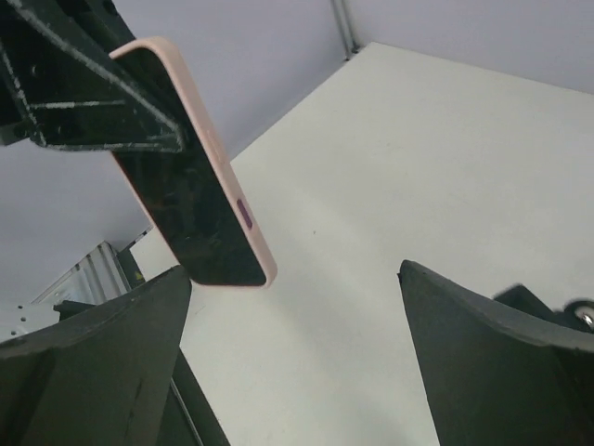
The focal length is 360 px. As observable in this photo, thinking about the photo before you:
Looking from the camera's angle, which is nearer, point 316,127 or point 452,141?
point 452,141

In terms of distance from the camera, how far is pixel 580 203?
0.45 metres

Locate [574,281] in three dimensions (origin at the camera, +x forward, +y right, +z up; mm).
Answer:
(406, 314, -60)

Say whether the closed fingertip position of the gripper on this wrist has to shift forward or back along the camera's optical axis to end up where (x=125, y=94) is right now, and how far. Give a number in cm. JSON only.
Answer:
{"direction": "forward", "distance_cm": 2.4}

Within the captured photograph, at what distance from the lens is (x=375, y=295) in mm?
483

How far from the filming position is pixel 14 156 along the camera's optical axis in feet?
1.97

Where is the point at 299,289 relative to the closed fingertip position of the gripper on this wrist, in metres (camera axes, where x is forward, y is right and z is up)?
(0.381, 0.003, -0.072)

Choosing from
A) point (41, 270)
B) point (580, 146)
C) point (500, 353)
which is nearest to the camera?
point (500, 353)

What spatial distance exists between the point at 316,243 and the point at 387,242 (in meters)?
0.11

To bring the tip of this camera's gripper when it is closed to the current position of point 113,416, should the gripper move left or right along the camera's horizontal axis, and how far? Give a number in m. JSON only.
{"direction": "left", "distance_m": 0.044}

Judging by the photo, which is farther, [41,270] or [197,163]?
[41,270]

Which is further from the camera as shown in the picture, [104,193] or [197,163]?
[104,193]

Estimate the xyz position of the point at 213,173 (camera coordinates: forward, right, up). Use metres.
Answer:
(0.188, -0.044, 0.028)

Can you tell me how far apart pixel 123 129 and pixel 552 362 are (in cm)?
19.7

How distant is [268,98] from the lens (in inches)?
32.55

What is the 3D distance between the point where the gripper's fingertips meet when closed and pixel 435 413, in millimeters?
71

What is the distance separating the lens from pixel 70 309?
466mm

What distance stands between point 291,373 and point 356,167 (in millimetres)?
351

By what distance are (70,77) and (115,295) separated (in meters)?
0.57

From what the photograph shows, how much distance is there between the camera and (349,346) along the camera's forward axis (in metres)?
0.46

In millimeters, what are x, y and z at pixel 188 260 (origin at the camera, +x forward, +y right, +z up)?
(234, -71, -21)

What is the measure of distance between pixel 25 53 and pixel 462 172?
0.53 meters

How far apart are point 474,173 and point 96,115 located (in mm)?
504

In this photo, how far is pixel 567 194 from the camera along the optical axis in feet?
1.52

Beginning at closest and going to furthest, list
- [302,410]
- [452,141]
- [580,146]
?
[302,410] → [580,146] → [452,141]

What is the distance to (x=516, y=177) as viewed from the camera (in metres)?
0.50

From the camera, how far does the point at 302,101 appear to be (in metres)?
0.80
